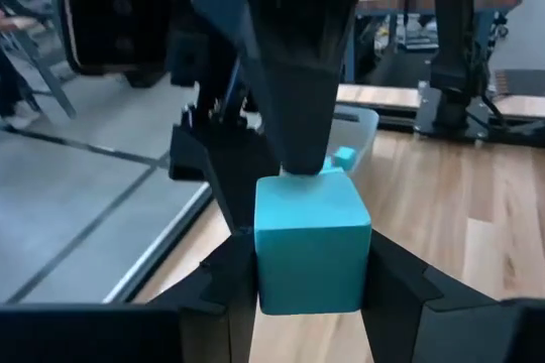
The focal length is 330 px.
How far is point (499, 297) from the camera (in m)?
0.39
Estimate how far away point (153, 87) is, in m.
3.38
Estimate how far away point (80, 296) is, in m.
1.55
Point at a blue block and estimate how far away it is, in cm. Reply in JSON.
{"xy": [311, 215], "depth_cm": 8.6}
